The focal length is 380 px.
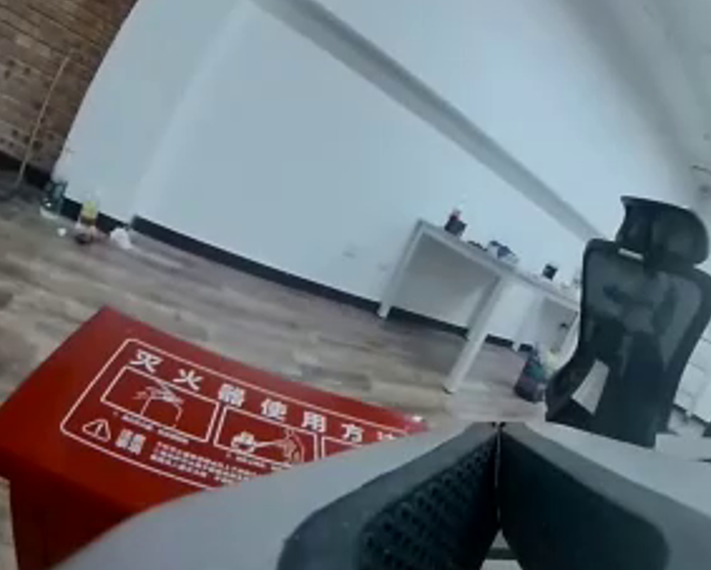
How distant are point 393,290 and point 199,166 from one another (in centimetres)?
144.4

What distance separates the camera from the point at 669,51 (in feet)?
6.696

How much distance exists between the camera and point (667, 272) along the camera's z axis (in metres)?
0.781

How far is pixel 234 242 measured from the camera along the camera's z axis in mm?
2265

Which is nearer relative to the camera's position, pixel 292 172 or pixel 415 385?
pixel 415 385

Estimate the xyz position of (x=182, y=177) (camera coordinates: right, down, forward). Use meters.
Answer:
(-0.937, -0.541, 2.027)

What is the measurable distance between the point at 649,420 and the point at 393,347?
1565 millimetres

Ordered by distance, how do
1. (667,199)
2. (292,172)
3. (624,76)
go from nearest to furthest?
(292,172) → (624,76) → (667,199)

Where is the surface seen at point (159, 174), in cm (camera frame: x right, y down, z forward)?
(-104.6, -54.0, 198.4)

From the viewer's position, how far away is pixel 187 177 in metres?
2.038

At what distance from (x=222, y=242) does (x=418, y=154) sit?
1.315 metres

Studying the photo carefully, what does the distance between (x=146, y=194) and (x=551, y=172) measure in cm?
279.9

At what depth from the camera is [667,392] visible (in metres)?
0.809

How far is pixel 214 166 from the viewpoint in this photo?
206.2 cm

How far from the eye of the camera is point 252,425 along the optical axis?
0.324m

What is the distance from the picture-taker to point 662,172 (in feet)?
10.705

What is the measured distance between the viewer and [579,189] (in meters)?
2.886

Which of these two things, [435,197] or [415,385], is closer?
[415,385]

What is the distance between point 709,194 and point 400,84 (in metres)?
4.876

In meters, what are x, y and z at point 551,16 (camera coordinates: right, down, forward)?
(1.303, -1.990, 2.102)

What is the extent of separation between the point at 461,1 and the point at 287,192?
1581 mm

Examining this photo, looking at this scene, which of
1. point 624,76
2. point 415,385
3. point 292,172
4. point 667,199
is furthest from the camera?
point 667,199
